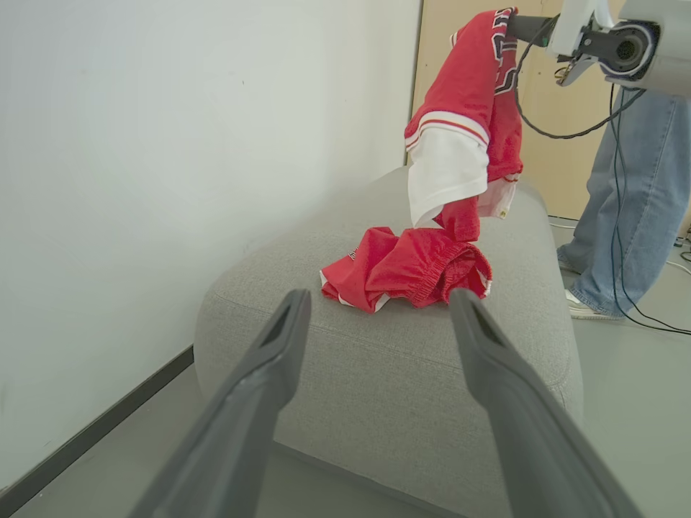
Quick one: depth of point x=455, y=501, in inches? 18.1 inches.
Point x=389, y=398 and point x=69, y=350: which one is nearer to the camera? Point x=389, y=398.
How far into the scene is point x=132, y=148, counting from the camera, in inches? 26.4 inches.
